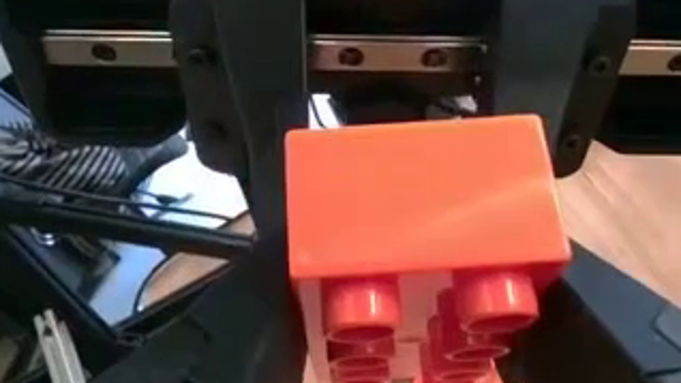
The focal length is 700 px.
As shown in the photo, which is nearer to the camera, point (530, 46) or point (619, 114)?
point (530, 46)

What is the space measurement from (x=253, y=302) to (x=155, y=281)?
75.9 centimetres

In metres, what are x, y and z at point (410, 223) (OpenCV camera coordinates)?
(0.008, 0.003, 0.079)

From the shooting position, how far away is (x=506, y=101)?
0.14 m

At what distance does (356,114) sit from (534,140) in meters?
0.09

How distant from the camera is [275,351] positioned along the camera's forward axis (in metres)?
0.07

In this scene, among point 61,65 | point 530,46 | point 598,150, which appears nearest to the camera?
point 530,46

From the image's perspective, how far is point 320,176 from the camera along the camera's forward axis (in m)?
0.08

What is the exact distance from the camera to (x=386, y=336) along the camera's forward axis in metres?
0.08

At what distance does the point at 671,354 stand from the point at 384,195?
33mm

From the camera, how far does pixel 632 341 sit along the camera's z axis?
69mm

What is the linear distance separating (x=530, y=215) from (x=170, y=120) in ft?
0.40

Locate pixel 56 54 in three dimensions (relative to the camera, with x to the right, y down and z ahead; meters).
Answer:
(-0.067, -0.032, 0.161)

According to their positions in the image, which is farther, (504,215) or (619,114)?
(619,114)

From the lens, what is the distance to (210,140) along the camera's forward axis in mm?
157

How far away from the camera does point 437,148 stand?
3.19 inches

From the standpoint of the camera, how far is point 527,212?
79mm

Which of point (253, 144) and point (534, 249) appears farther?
point (253, 144)

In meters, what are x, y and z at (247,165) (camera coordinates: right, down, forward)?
(-0.020, -0.006, 0.152)

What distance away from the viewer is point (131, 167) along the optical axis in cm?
188.0

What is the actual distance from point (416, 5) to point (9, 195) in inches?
21.24

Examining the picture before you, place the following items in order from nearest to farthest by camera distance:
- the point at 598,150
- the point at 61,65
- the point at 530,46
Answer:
the point at 530,46
the point at 61,65
the point at 598,150
